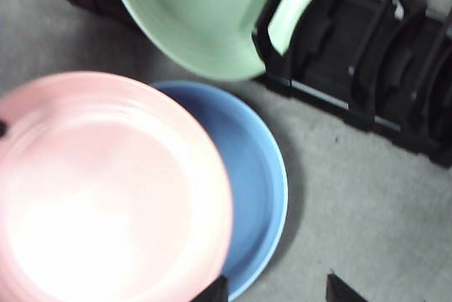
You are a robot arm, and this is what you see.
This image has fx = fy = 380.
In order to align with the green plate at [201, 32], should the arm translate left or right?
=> Left!
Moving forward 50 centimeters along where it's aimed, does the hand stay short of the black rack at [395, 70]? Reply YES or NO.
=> NO
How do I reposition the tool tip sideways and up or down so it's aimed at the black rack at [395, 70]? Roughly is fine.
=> Go 10 centimeters right and 5 centimeters up.
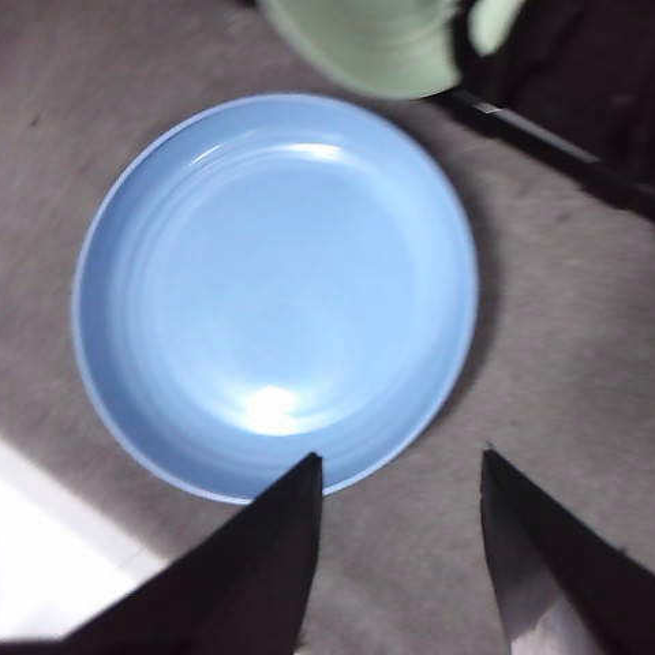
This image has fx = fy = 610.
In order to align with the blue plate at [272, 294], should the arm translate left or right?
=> Left!
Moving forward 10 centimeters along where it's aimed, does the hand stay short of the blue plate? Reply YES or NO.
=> YES
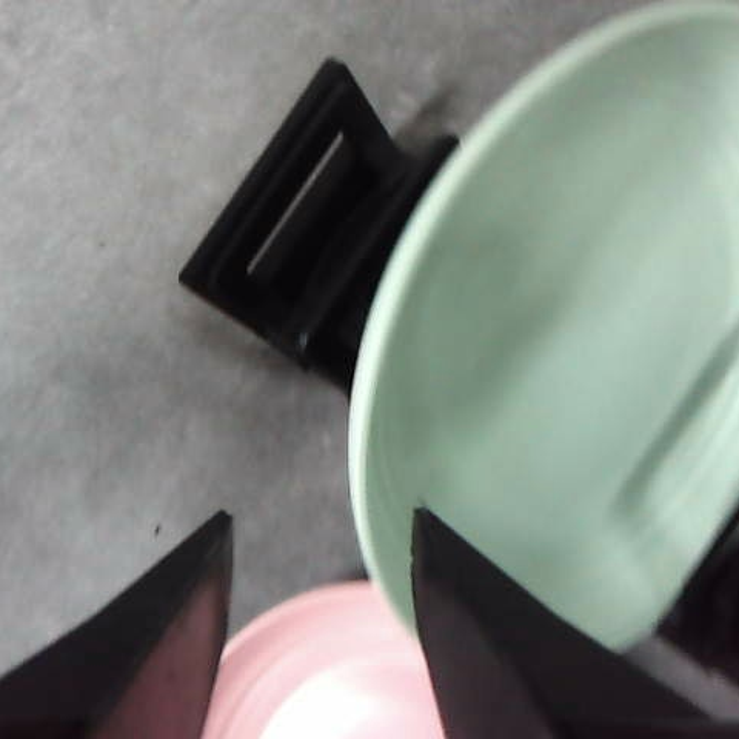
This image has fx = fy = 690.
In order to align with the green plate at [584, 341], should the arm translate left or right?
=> Right!
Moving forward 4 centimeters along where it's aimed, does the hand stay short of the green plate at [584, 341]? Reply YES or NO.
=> YES
